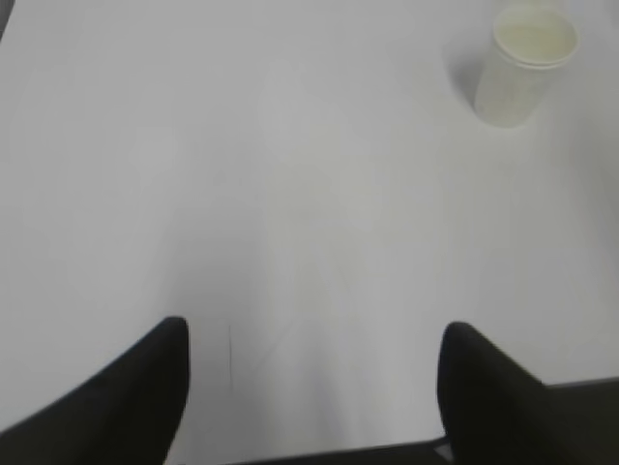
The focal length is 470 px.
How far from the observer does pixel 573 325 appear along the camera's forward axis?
347 mm

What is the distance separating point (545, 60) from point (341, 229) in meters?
0.207

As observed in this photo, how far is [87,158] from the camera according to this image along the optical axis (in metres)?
0.446

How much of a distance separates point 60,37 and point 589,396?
23.96 inches

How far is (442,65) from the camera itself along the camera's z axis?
1.631 ft

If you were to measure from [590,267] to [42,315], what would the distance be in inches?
16.60

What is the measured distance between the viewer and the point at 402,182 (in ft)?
1.384

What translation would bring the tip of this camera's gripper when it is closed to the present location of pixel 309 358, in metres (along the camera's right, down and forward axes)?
(-0.003, 0.070, 0.222)

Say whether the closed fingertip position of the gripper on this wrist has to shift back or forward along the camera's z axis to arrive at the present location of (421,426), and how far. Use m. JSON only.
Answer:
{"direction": "forward", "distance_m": 0.196}

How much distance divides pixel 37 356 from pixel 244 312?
152 millimetres

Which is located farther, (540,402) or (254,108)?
(254,108)

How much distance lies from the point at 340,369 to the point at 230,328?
0.285 feet

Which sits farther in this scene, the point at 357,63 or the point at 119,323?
the point at 357,63

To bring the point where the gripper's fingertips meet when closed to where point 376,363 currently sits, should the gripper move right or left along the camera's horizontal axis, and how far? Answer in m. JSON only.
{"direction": "right", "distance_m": 0.046}

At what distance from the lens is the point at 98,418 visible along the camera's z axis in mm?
75

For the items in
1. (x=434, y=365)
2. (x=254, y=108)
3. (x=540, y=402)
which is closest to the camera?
(x=540, y=402)

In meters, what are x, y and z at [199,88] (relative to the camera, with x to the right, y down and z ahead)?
(-0.113, -0.132, 0.491)

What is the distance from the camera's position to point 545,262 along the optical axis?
37.4 centimetres

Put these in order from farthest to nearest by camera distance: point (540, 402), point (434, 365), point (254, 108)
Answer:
point (254, 108) > point (434, 365) > point (540, 402)

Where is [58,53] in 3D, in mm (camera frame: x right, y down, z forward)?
(-274, -178, 525)

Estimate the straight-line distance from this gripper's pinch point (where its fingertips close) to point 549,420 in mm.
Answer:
56

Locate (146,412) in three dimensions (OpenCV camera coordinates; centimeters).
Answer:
(-3.1, 3.8, 9.3)

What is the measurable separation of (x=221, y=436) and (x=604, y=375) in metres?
0.263

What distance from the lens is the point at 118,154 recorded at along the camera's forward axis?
0.448m

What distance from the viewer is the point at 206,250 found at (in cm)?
39.3

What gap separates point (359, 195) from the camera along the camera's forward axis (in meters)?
0.417
